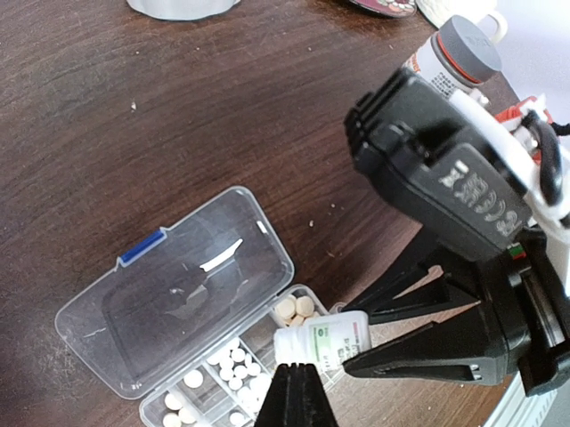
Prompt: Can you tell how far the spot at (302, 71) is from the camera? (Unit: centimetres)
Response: Roughly 23.2 cm

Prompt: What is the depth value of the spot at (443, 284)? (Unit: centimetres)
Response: Roughly 15.0 cm

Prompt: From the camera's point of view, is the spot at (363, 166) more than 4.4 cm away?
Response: Yes

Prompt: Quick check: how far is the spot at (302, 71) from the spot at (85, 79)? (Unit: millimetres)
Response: Roughly 177 mm

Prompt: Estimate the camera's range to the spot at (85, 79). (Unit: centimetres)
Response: Roughly 17.3 cm

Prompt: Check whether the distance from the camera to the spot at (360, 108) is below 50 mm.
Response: No

